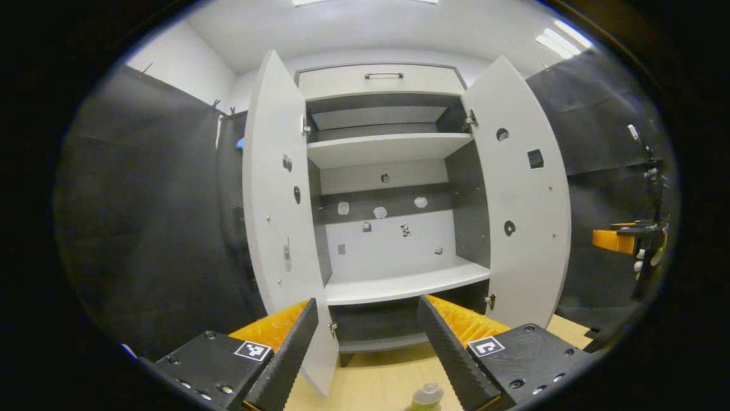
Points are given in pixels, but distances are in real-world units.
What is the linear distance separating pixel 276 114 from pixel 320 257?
1.461 ft

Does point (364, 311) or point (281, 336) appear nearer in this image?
point (281, 336)

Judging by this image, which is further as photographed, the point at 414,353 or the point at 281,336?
the point at 414,353

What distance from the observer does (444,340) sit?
82 millimetres

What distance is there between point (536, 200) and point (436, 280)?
37.3cm

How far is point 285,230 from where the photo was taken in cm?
30.5

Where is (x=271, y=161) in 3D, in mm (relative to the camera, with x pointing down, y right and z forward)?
(-75, -142, 276)

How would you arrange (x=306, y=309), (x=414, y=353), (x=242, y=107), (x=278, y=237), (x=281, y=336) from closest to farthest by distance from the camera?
(x=281, y=336), (x=306, y=309), (x=278, y=237), (x=414, y=353), (x=242, y=107)

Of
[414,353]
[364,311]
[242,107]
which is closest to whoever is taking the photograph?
[414,353]

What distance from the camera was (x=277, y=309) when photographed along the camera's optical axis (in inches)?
8.42

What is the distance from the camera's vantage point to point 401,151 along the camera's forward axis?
643mm

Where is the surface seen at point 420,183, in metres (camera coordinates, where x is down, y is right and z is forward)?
(-0.100, 0.219, 0.774)

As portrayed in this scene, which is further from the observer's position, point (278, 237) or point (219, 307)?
point (219, 307)

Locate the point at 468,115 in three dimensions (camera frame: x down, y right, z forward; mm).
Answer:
(-310, 310, 497)

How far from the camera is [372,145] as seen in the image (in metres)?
0.57

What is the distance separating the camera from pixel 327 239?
74.3 centimetres

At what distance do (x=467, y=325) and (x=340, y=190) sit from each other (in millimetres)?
702

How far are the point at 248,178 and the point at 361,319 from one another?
0.69 metres

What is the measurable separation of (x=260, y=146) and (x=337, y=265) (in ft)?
2.00

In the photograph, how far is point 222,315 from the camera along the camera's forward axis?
725 mm

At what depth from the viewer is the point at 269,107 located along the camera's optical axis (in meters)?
0.26

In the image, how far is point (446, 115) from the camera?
2.133 feet

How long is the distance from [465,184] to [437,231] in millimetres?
248
